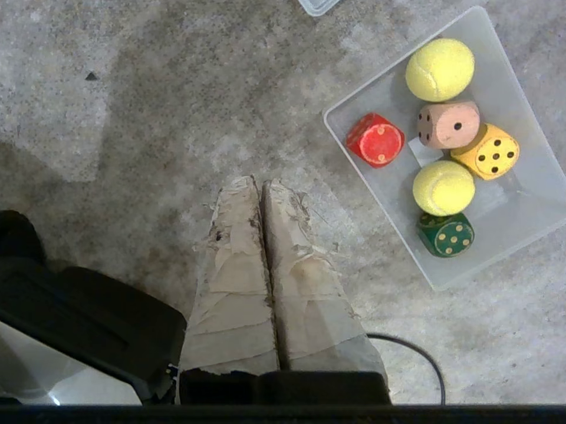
> Tell me how wide the red die near (375,140) is. (in m)
0.059
> Measure how far the red die near (375,140) and the dark green die near (446,235) are from each other. (in m)
0.153
> Quick one: depth of the beige die near (448,124)? (in m)
0.411
